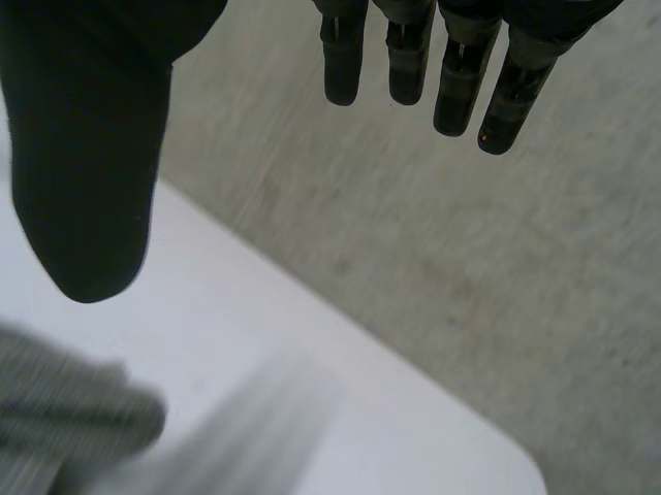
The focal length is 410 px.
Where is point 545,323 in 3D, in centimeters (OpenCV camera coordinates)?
(33.8, 12.2, 62.4)

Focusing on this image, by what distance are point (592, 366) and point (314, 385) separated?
0.43 meters

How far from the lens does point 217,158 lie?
74.3 centimetres

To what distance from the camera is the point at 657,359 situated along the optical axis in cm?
58.6

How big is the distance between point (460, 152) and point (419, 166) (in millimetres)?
63

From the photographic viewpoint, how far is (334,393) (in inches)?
20.16

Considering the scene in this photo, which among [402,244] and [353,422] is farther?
[402,244]

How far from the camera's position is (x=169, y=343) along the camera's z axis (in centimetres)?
42.4

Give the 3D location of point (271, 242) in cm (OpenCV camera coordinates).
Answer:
(-10.1, -0.2, 74.0)

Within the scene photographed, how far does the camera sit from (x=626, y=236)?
1.878 feet

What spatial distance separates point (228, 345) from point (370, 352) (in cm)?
26.6

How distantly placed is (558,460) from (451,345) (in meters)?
0.25

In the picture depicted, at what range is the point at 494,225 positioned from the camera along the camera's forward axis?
0.62 metres

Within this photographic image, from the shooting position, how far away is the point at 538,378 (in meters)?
0.64

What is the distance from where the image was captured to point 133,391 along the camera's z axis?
0.35 metres

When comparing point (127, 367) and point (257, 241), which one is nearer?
point (127, 367)

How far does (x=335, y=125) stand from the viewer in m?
0.67

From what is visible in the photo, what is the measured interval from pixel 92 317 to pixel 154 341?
63mm

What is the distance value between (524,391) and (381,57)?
1.898 ft

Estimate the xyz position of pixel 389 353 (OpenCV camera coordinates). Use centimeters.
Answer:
(10.7, 18.6, 69.2)

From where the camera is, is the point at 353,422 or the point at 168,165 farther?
the point at 168,165
